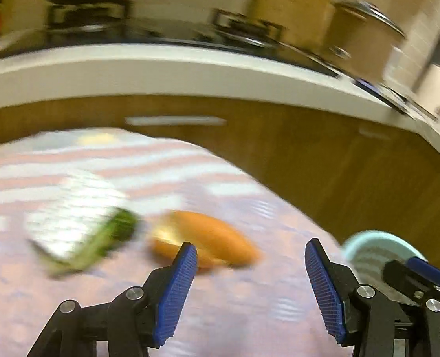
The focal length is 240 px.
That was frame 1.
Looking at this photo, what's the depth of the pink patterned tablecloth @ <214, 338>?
0.157 metres.

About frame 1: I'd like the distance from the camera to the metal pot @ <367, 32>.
0.501 metres.

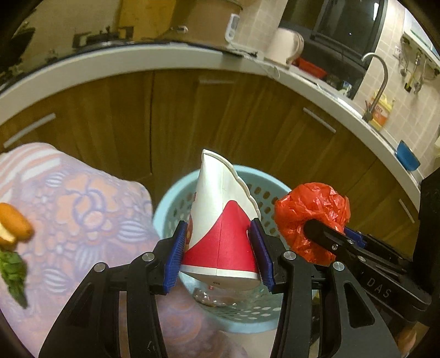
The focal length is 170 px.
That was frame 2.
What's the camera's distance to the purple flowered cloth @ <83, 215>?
0.123 metres.

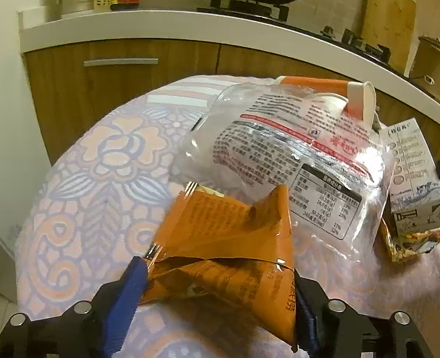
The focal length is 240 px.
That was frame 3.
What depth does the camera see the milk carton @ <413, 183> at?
0.160 metres.

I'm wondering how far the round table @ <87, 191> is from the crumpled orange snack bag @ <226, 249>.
0.114 metres.

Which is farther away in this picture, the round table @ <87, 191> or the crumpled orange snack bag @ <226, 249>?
The round table.

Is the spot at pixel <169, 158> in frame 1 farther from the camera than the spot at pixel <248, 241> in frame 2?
Yes.

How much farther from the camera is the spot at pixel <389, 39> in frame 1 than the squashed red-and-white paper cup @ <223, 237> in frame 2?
0.409 metres.

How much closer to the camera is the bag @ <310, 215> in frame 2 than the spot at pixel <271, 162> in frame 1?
0.363 metres.

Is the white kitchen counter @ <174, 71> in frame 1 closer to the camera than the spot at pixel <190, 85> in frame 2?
Yes.

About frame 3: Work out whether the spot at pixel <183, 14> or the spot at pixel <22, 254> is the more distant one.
The spot at pixel <183, 14>.

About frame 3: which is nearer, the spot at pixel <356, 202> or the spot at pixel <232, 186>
The spot at pixel <356, 202>.

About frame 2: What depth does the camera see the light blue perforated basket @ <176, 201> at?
0.238 metres.

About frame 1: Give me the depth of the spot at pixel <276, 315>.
0.178 metres.

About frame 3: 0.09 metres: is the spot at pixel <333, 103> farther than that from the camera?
Yes.

